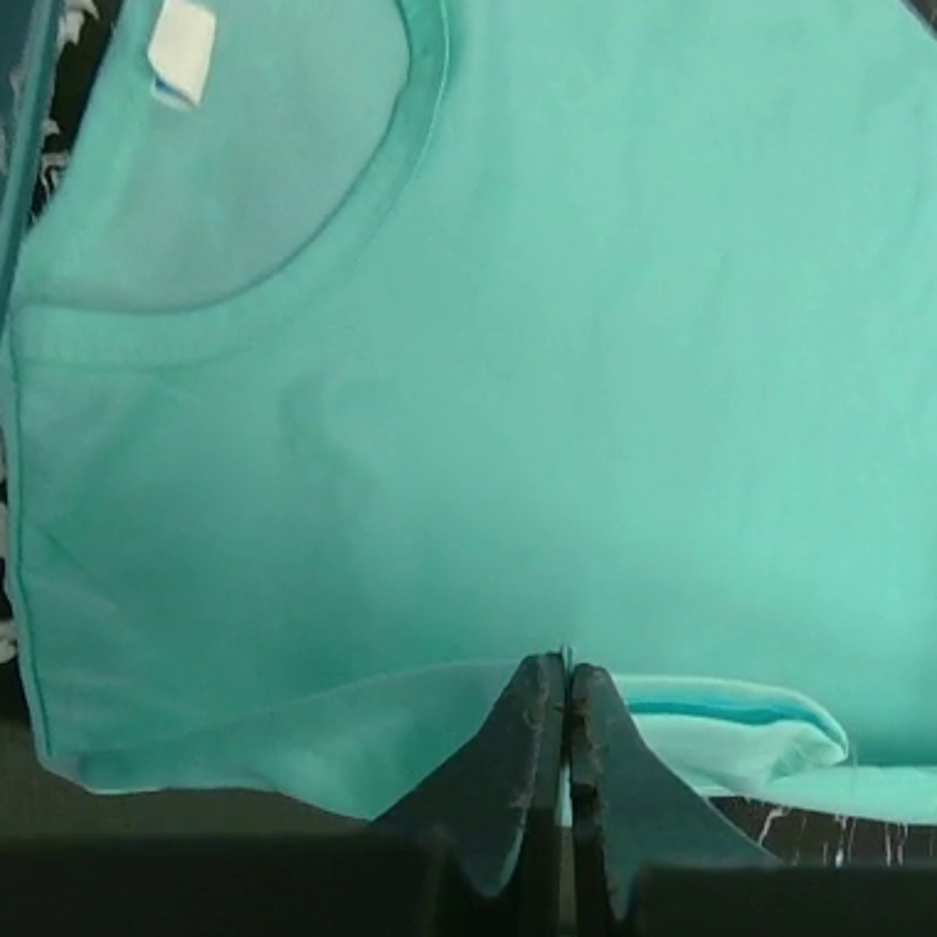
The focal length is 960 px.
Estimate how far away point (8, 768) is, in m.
0.239
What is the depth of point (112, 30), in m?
0.255
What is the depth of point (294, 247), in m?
0.287
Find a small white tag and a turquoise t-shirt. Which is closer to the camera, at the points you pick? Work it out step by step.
Small white tag: pixel (188, 28), depth ≈ 26.6 cm
Turquoise t-shirt: pixel (489, 306), depth ≈ 33.1 cm
Depths: 26.6 < 33.1
Closer: small white tag
